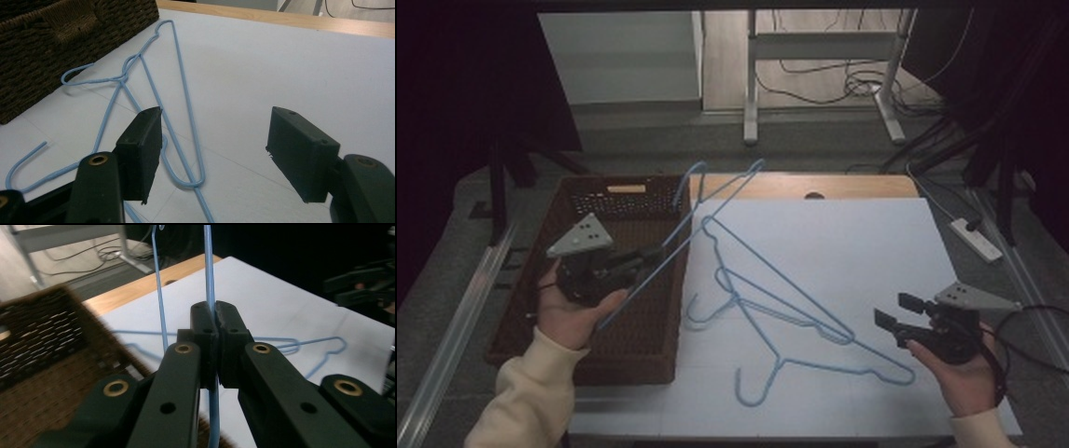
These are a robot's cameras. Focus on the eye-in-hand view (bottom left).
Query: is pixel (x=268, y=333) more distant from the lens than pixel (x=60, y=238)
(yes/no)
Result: No.
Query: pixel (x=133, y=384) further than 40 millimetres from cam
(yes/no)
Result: Yes.
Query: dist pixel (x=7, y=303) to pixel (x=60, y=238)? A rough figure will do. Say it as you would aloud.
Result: One thousand five hundred sixty-one millimetres.
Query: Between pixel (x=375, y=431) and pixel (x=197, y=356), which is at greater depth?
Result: Pixel (x=197, y=356).
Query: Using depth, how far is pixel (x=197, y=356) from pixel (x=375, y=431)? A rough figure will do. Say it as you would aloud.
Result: Fifty-four millimetres.
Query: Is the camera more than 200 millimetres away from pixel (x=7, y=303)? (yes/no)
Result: Yes.
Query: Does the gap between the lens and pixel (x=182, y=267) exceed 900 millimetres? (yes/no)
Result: No.
